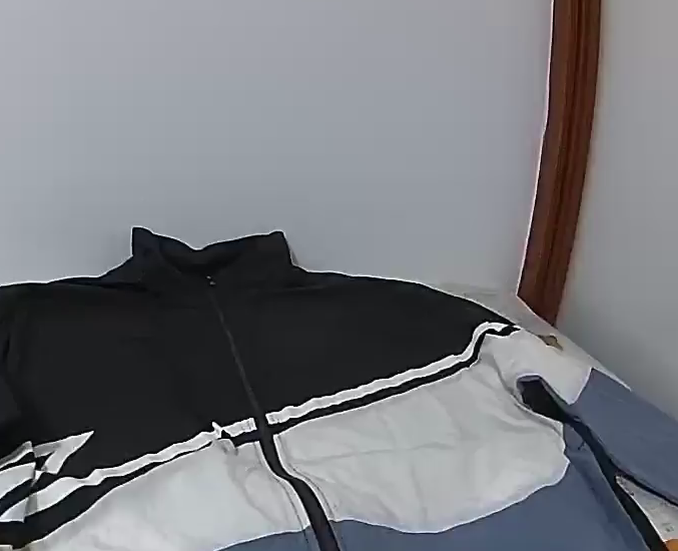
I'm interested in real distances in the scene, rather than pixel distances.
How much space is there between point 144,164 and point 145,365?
0.852 feet

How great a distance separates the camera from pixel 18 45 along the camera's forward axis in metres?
0.595

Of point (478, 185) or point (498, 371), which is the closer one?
point (498, 371)

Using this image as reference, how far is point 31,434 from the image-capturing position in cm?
43.6

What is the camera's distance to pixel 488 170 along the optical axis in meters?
0.837

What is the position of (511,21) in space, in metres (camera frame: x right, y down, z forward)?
(0.247, -0.345, 0.771)

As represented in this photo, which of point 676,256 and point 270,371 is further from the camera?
point 676,256

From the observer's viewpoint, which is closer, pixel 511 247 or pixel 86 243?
pixel 86 243

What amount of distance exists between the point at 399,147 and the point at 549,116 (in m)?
0.233

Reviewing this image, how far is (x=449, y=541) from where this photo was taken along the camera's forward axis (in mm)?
390

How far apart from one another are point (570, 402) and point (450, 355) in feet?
0.455

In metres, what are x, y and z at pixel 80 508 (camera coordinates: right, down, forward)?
(-0.172, 0.157, 0.370)

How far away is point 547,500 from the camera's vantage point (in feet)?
1.455

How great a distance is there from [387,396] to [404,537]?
0.183 meters

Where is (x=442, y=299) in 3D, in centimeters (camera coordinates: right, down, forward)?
(12.5, 2.5, 74.5)

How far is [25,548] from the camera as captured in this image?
325mm

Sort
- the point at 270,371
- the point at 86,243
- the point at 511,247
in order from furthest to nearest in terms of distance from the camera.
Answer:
the point at 511,247 → the point at 86,243 → the point at 270,371

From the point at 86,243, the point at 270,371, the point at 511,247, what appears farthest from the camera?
the point at 511,247

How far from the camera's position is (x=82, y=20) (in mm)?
609

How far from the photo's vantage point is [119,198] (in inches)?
27.34

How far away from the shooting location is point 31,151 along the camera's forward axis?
0.641m

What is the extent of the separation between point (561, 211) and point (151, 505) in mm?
684

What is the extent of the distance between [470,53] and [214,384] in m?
0.539
